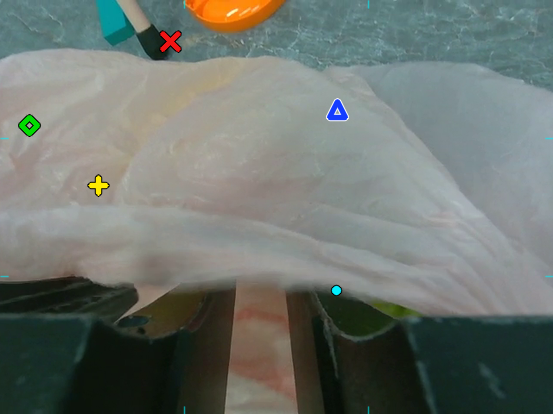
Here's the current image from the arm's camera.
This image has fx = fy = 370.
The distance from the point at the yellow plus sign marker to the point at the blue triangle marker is 101mm.
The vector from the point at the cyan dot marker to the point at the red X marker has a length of 309mm.
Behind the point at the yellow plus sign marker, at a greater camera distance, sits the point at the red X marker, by 180mm.
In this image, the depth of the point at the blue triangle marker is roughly 147mm.
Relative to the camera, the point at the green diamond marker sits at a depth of 151mm.
